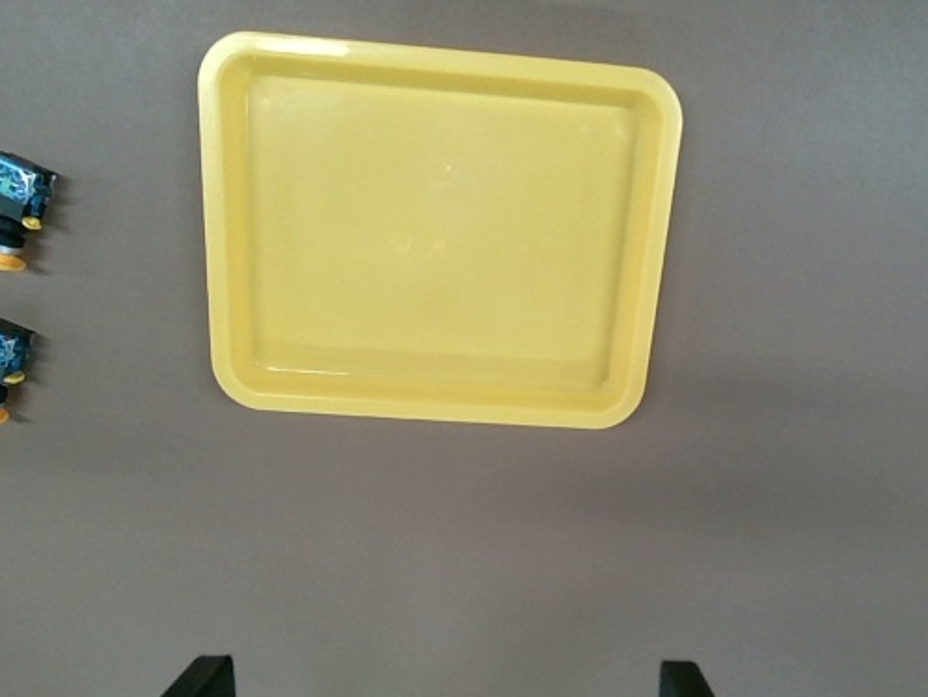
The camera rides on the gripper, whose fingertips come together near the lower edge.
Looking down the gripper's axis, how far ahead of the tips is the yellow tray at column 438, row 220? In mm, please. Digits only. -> 402
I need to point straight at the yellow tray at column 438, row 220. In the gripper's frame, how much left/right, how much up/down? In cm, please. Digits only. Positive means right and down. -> -3.5, -16.1
